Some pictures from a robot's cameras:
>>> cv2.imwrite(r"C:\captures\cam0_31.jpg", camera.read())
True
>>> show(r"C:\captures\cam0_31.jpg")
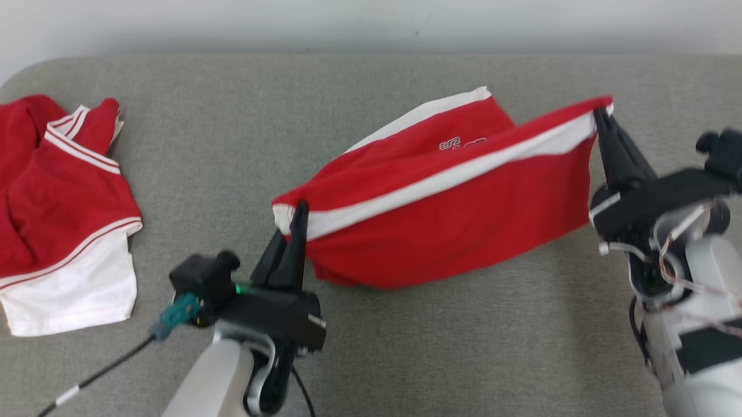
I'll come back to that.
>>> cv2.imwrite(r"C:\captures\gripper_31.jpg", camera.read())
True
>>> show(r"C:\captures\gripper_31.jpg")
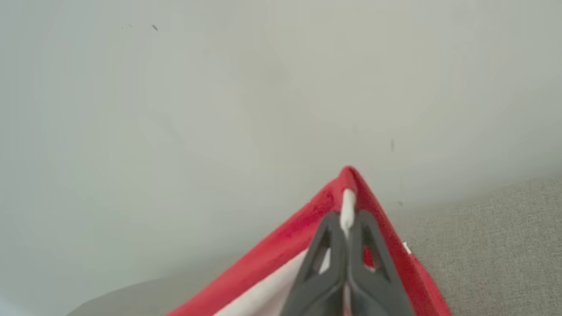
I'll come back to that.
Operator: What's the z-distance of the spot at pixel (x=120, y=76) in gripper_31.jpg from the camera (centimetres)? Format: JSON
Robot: {"estimate_cm": 56.3}
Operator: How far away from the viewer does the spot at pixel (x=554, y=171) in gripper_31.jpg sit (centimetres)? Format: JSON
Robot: {"estimate_cm": 40.8}
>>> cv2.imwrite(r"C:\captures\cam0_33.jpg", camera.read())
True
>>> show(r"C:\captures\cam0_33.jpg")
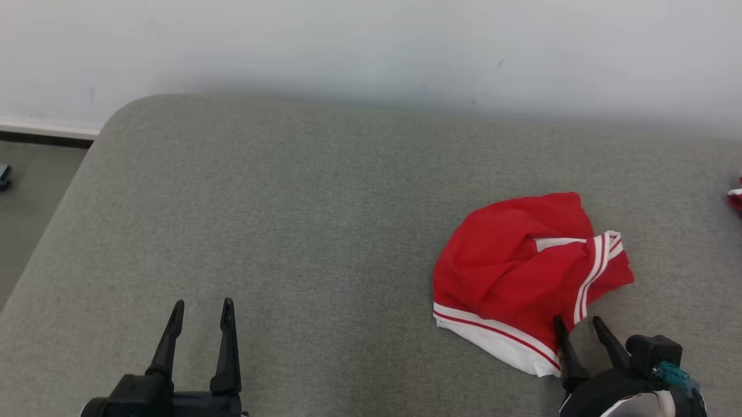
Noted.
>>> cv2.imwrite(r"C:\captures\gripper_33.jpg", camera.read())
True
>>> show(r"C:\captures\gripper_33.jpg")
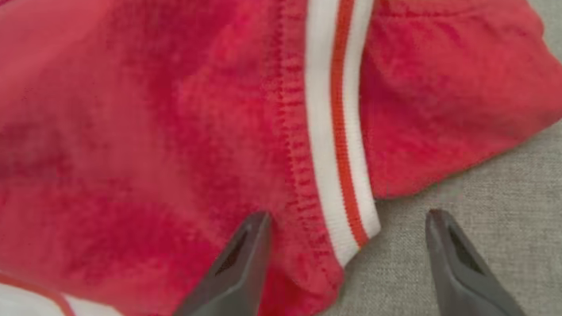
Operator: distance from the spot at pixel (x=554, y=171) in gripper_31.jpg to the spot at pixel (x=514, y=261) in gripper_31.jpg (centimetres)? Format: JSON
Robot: {"estimate_cm": 24.6}
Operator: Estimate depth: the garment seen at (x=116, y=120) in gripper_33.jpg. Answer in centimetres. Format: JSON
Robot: {"estimate_cm": 9.8}
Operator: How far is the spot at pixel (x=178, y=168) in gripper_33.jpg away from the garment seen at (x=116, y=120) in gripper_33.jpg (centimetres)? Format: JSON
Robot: {"estimate_cm": 1.7}
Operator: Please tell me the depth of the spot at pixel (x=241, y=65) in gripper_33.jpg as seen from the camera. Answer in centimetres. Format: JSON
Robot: {"estimate_cm": 9.9}
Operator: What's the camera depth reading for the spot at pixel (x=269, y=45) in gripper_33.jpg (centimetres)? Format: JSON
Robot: {"estimate_cm": 9.6}
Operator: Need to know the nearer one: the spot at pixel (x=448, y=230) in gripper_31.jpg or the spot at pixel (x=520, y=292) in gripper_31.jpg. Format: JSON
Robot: {"estimate": "spot at pixel (x=520, y=292) in gripper_31.jpg"}
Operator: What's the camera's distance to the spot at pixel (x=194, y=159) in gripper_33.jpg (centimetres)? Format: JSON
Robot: {"estimate_cm": 10.3}
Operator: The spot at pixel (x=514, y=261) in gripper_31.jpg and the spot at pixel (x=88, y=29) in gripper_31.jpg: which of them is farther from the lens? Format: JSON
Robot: {"estimate": "spot at pixel (x=88, y=29) in gripper_31.jpg"}
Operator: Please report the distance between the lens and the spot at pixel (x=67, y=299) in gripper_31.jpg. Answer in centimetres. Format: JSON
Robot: {"estimate_cm": 97.6}
